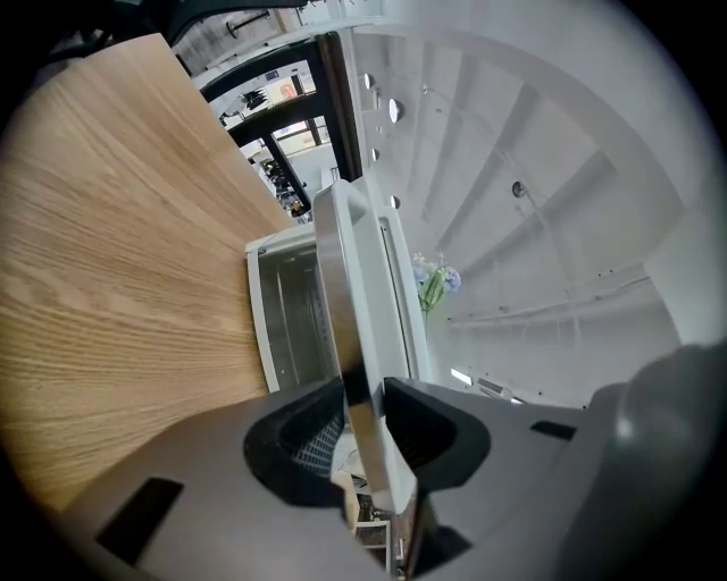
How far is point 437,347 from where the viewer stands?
18.470ft

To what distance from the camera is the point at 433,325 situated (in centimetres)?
590.4

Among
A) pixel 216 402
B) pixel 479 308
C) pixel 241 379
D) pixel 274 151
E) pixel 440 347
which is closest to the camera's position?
pixel 216 402

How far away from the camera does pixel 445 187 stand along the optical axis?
447.9cm

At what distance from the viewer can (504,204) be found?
2.520 meters

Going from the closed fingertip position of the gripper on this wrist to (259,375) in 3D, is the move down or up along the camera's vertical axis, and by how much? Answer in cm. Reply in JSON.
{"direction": "down", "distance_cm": 8.5}

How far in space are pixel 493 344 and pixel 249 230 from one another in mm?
4722

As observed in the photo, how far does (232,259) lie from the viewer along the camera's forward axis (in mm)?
243

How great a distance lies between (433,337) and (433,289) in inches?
245.09

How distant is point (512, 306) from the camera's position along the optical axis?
2.760m

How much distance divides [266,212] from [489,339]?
4813 millimetres

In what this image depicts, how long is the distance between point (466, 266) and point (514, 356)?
2553 millimetres

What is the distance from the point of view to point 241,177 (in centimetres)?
27.4

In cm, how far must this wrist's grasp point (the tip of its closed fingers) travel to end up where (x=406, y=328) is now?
12.3

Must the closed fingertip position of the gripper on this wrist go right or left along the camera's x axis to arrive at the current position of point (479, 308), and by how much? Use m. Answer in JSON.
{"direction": "right", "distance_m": 3.114}

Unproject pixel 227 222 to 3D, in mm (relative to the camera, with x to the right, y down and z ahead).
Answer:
(-229, -122, 237)

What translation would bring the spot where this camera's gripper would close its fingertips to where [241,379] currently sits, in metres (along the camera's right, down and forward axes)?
(-0.187, 0.075, 0.099)

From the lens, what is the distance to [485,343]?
370.6 centimetres

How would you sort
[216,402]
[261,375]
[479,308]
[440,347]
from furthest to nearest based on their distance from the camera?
[440,347] > [479,308] > [261,375] > [216,402]

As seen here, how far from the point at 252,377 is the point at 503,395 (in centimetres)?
360.6

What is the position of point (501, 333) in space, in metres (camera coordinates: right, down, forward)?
(3.051, 0.858, 3.075)

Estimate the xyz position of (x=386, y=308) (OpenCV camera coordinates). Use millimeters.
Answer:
(25, 14, 168)

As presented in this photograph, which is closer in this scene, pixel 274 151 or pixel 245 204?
pixel 245 204

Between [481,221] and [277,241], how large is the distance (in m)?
4.660

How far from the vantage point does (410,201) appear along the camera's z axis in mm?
6682

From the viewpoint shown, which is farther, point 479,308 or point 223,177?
point 479,308

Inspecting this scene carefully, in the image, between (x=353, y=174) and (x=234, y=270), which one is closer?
(x=234, y=270)
